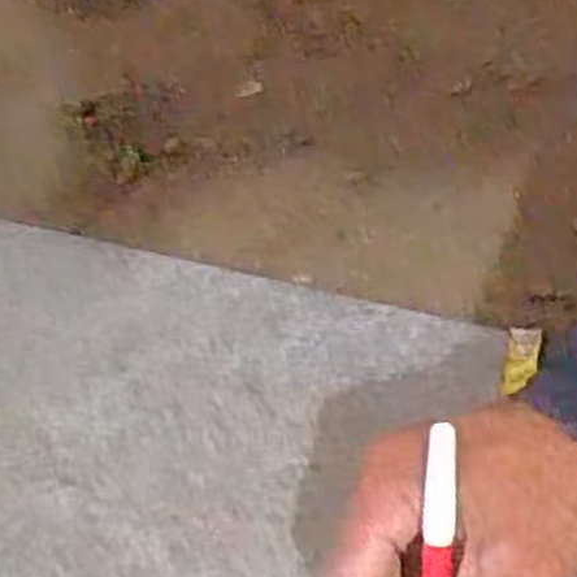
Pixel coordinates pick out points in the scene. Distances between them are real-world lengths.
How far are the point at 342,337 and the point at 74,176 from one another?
202 mm

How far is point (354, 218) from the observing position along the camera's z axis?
562 mm

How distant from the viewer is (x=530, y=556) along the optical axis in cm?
33.3

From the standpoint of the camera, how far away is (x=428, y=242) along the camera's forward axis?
0.550 meters

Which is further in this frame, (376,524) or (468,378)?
(468,378)

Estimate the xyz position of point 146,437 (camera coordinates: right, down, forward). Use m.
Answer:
(-0.066, 0.069, 0.484)

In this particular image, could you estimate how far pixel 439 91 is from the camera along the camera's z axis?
0.628m

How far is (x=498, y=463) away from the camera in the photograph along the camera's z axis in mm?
343

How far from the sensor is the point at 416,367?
0.494 metres

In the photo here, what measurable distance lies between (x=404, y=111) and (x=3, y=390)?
0.927 ft

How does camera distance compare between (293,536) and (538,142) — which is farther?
(538,142)

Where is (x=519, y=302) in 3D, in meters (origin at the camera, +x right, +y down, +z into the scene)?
(0.117, 0.007, 0.518)

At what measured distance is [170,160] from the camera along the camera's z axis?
1.998ft

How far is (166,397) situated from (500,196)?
0.710 ft

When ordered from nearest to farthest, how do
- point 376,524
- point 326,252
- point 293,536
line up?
1. point 376,524
2. point 293,536
3. point 326,252

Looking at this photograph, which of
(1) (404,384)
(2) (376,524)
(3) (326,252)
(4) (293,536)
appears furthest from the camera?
(3) (326,252)

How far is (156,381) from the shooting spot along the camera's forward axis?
501 mm

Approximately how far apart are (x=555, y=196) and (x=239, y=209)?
177 millimetres

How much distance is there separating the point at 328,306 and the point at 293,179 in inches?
4.03

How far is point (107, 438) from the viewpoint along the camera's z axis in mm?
486

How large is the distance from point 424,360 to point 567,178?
0.498 ft

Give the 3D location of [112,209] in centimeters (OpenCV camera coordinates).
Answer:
(-10.0, -4.5, 59.6)

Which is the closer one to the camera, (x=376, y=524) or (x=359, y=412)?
(x=376, y=524)
